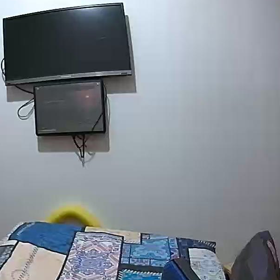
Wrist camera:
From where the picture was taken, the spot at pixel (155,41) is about 1.66 m away.
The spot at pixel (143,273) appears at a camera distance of 0.81 m.
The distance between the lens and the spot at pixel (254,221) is 1.71 m.
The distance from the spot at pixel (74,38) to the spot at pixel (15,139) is 0.71 m.
